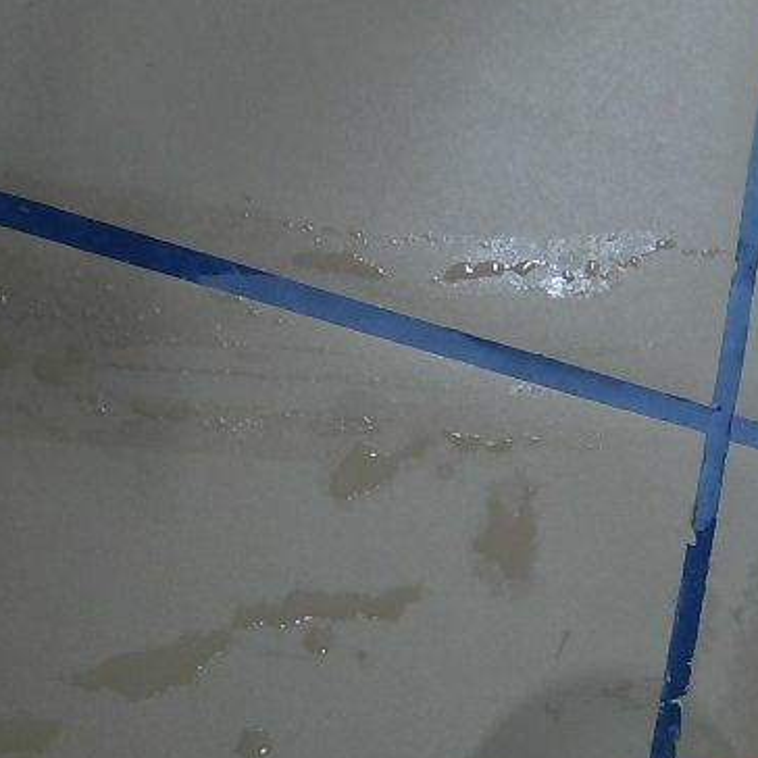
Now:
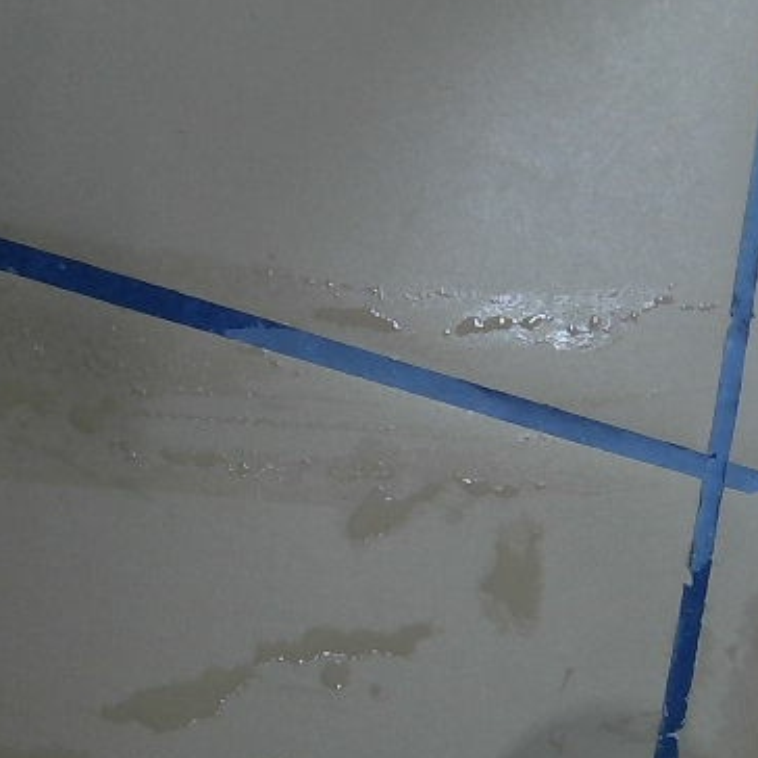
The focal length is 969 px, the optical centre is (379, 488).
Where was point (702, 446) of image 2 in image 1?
[706, 399]
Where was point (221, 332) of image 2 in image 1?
[194, 278]
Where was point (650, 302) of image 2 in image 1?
[651, 247]
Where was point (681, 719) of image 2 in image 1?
[685, 685]
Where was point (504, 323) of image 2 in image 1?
[497, 269]
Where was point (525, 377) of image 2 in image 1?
[519, 327]
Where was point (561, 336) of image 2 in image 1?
[556, 282]
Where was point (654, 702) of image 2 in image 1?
[656, 667]
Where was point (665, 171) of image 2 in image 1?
[666, 108]
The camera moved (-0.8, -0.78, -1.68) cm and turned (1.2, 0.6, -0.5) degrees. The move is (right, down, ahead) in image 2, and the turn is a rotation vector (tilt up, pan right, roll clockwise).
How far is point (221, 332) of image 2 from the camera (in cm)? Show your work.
Same point in image 1: (194, 278)
Lens distortion: small
Corrected for the turn = (194, 278) rotated by (-1.2, -0.6, 0.5) degrees = (186, 297)
Shift in x = 186 − 221 = -35 px
Pixels from centre = 186 − 379 = -193 px
Depth = (focal length × move right − pixels from centre × move ahead) ÷ shift = (969 × (-0.8) − (-193) × (-1.68)) ÷ (-35) = (-775.2 − 324.24) ÷ (-35) = -1099.44 ÷ (-35) = 31.4 cm
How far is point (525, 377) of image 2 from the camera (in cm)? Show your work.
Same point in image 1: (519, 327)
Lens distortion: small
Corrected for the turn = (519, 327) rotated by (-1.2, -0.6, 0.5) degrees = (510, 349)
Shift in y = 349 − 377 = -28 px
Pixels from centre = 349 − 488 = -139 px
Depth = (focal length × move down − pixels from centre × move ahead) ÷ shift = (969 × (-0.78) − (-139) × (-1.68)) ÷ (-28) = (-755.82 − 233.52) ÷ (-28) = -989.34 ÷ (-28) = 35.3 cm
